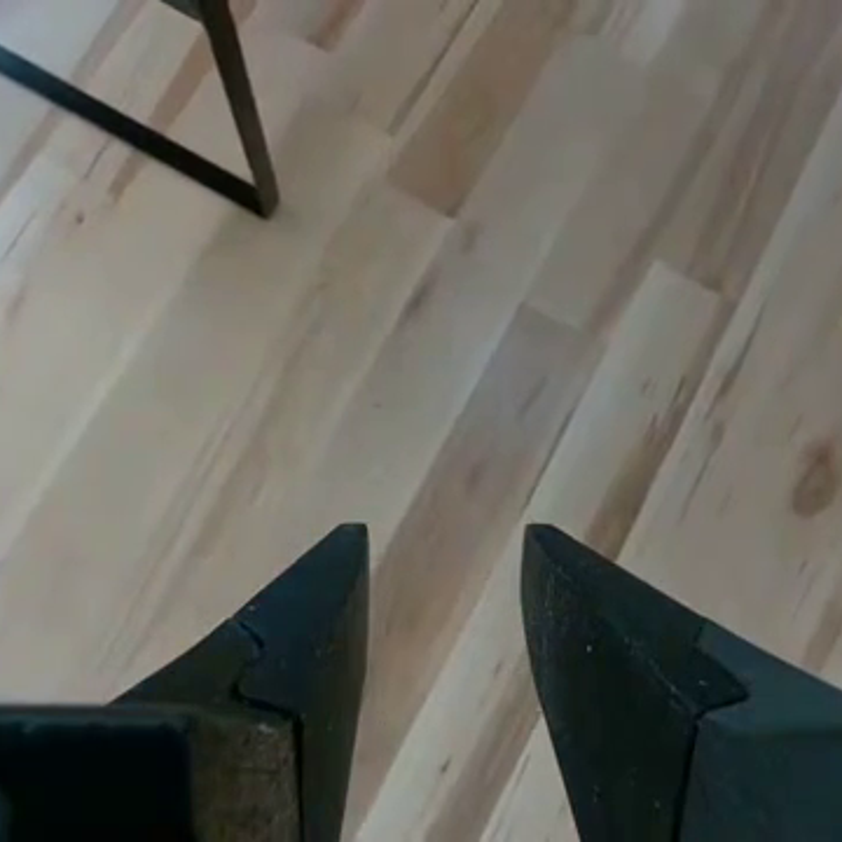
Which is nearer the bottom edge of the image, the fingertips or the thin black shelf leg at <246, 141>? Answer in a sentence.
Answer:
The fingertips are closer to the bottom edge than the thin black shelf leg at <246, 141>.
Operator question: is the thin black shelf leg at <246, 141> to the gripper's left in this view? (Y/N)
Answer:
Y.
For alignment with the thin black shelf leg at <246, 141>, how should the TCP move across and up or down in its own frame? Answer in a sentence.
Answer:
The gripper should go 2.4 inches left and 2.3 inches up.
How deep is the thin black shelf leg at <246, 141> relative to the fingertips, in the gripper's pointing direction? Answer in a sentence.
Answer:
It's 7.6 inches.
